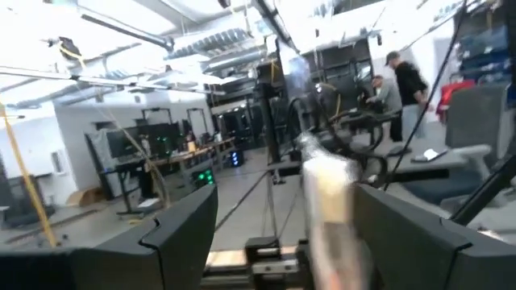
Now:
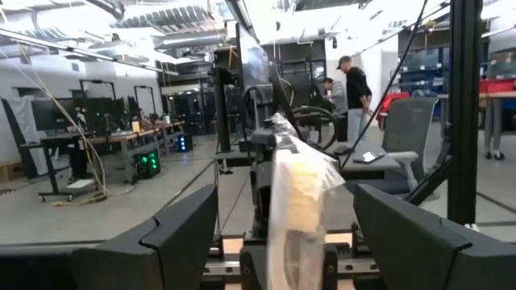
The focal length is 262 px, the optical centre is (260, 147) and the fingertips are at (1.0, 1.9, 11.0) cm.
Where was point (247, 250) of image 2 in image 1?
[301, 249]
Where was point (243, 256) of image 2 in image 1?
[299, 254]
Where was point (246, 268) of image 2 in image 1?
[303, 265]
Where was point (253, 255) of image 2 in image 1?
[306, 253]
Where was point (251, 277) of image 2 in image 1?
[307, 272]
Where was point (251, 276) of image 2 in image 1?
[307, 272]
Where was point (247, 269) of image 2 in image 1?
[304, 266]
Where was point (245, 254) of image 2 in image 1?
[300, 253]
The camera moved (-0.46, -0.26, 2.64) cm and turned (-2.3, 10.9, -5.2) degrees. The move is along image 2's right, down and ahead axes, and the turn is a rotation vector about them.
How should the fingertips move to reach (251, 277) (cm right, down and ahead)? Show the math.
Same point in image 1: (307, 272)
Lens distortion: small
Without the rotation = (307, 272) rotated by (2.3, -10.9, 5.2) degrees = (246, 259)
Parallax in y = 259 - 277 = -18 px
Pixels from centre = 259 - 147 = 112 px
Depth = (focal length * move down - pixels from centre * move ahead) / parallax = (262 * (-0.26) - 112 * 2.64) / (-18) = (-68.12 - 295.68) / (-18) = -363.8 / (-18) = 20.2 cm
Right of the camera = (x - centre x) * depth / focal length = (251 - 260) * 20.2 / 262 = -0.7 cm
Down from the camera = (y - centre y) * depth / focal length = (277 - 147) * 20.2 / 262 = 10.0 cm
Offset = (right, down, depth) - fingertips = (-0.7, 10.0, 20.2) - (1.0, 1.9, 11.0) = (-1.7, 8.1, 9.2) cm
Between the fingers? no
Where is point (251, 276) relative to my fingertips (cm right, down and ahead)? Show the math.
Same point in image 1: (307, 272)
Lens distortion: small
Without the rotation = (307, 272) rotated by (2.3, -10.9, 5.2) degrees = (246, 259)
Parallax in y = 259 - 276 = -17 px
Pixels from centre = 259 - 147 = 112 px
Depth = (focal length * move down - pixels from centre * move ahead) / parallax = (262 * (-0.26) - 112 * 2.64) / (-17) = (-68.12 - 295.68) / (-17) = -363.8 / (-17) = 21.4 cm
Right of the camera = (x - centre x) * depth / focal length = (251 - 260) * 21.4 / 262 = -0.7 cm
Down from the camera = (y - centre y) * depth / focal length = (276 - 147) * 21.4 / 262 = 10.5 cm
Offset = (right, down, depth) - fingertips = (-0.7, 10.5, 21.4) - (1.0, 1.9, 11.0) = (-1.7, 8.6, 10.4) cm
Between the fingers? no
